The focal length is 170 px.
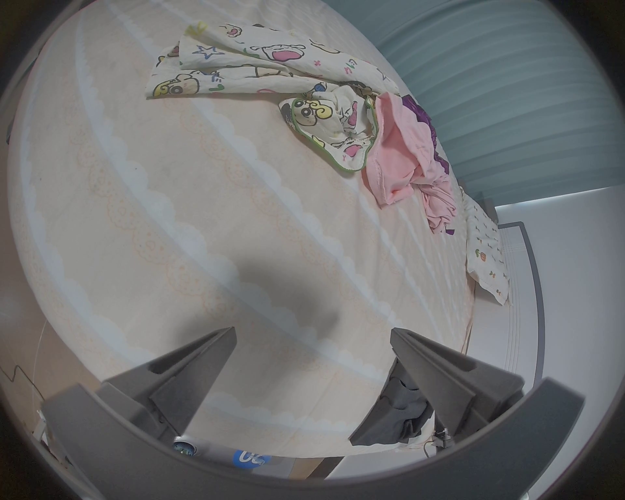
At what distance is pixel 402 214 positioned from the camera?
0.256 metres

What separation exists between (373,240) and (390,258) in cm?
4.6

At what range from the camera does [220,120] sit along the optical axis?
10.5 cm

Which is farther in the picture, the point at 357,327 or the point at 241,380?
the point at 357,327

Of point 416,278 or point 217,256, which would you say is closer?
point 217,256

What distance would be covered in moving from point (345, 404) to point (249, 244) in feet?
0.652

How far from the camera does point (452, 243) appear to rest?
0.482 metres

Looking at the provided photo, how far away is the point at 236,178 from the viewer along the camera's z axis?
4.40 inches

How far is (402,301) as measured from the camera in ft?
0.752

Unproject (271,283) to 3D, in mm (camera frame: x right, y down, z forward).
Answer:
(-30, 24, 120)

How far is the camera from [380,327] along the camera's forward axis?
19.2cm

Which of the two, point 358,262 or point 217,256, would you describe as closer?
point 217,256

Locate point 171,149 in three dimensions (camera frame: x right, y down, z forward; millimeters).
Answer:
(-97, -70, 85)

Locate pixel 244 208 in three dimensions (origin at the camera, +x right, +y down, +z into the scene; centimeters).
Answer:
(-4.8, -3.0, 11.4)

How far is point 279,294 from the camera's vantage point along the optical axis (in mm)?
122

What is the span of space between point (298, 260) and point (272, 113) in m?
0.142

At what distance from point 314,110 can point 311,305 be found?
180mm

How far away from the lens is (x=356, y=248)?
17.9 cm

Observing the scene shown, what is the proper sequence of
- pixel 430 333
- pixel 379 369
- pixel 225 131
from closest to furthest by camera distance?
pixel 225 131
pixel 379 369
pixel 430 333

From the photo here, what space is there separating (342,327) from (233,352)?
0.103 meters

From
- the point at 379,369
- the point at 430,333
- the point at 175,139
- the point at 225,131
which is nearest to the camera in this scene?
the point at 175,139

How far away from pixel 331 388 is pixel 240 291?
5.26 inches

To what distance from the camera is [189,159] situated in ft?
0.303
